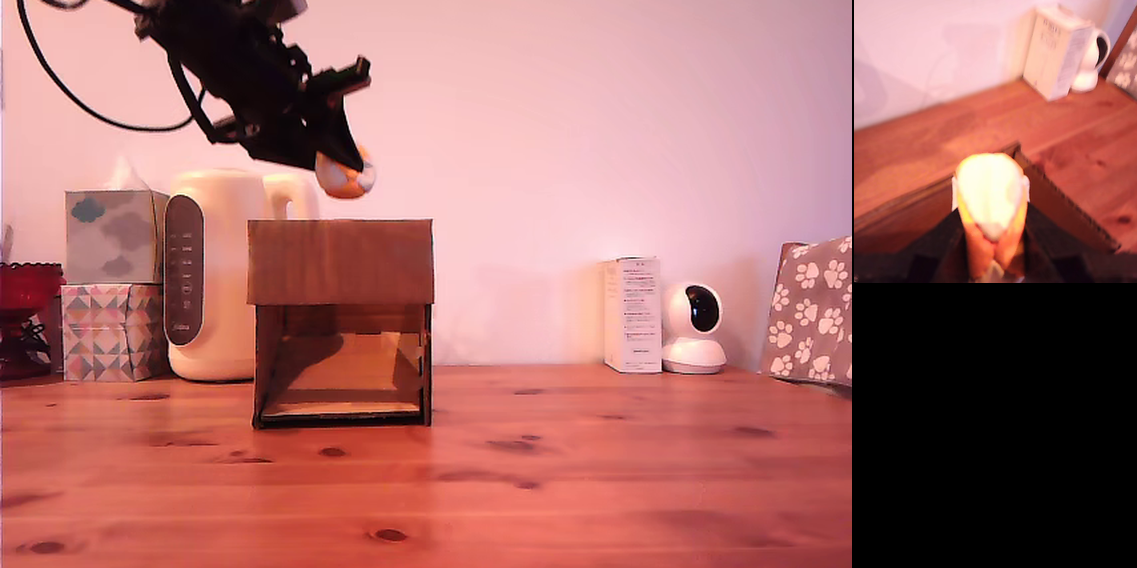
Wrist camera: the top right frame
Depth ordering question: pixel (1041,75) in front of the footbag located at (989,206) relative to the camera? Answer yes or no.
No.

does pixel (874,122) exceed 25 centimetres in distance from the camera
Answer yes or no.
Yes.

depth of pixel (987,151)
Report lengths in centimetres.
43.9 centimetres.

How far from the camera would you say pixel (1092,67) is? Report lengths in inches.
21.0 inches.

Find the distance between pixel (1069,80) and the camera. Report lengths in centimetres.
53.3 centimetres.

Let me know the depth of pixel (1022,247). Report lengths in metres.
0.098 metres.

